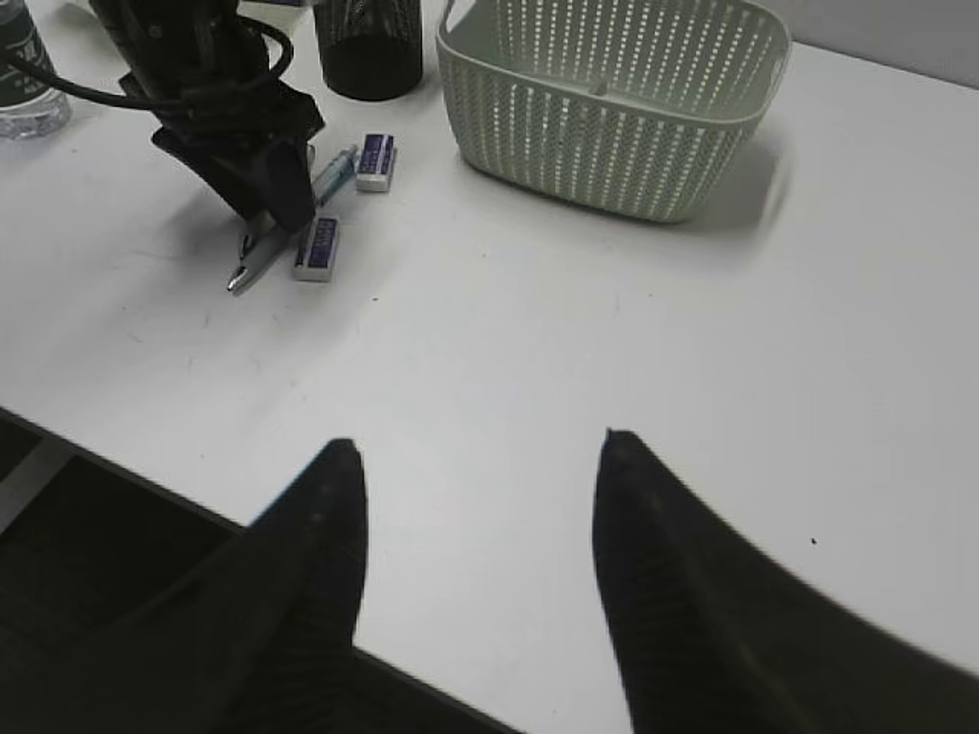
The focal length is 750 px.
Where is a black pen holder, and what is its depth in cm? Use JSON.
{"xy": [369, 46], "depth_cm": 53.3}
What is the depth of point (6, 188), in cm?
48.9
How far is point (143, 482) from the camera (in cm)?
37.0
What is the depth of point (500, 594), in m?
0.339
